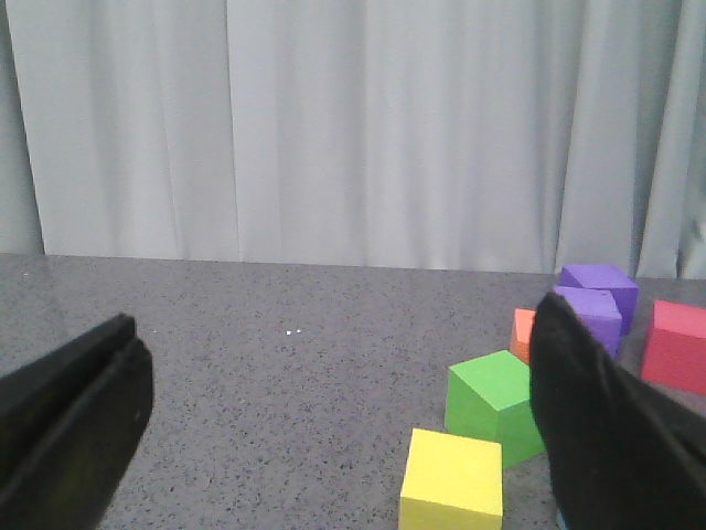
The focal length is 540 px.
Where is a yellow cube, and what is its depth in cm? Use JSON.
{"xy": [452, 486], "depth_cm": 33.4}
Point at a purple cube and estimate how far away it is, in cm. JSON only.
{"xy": [603, 276], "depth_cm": 61.2}
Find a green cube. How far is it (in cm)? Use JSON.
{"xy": [489, 409], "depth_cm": 40.6}
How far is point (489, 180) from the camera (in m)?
0.718
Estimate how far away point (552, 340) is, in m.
0.093
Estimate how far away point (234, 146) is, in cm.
72.2
